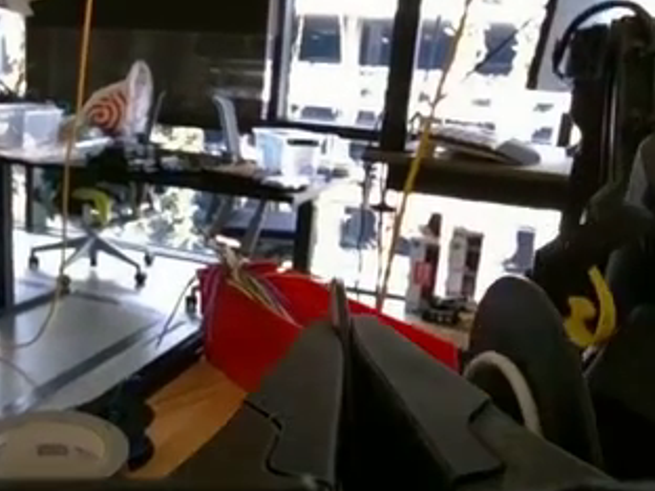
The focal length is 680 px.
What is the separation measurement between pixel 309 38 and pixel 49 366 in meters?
2.095

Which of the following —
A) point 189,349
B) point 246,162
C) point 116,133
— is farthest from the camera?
point 116,133

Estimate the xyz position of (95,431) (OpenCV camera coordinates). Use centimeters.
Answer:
(-15.8, 12.6, 44.9)

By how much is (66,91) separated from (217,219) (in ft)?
4.404

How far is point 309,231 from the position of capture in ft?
8.773

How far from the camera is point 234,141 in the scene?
3442mm

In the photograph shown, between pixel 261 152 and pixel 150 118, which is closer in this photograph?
pixel 261 152

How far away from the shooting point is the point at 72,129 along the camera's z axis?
281.5cm

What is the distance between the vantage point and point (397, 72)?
1.262 m

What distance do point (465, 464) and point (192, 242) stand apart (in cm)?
354.4

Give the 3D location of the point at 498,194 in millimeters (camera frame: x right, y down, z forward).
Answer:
(304, -93, 1256)

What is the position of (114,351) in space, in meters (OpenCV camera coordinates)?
(-0.905, 0.449, 2.800)

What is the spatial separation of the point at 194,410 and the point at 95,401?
0.097 m

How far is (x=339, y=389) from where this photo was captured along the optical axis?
78mm

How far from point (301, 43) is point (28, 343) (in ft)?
6.645

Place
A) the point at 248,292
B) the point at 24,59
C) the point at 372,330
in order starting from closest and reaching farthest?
the point at 372,330, the point at 248,292, the point at 24,59

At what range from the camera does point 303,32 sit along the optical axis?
3.562 meters

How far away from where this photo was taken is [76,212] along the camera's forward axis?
138.83 inches

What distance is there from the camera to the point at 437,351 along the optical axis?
2.030 ft

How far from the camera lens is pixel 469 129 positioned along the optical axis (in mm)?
1439

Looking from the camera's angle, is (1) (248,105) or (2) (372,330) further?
(1) (248,105)

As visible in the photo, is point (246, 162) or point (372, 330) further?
point (246, 162)

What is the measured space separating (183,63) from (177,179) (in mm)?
1440
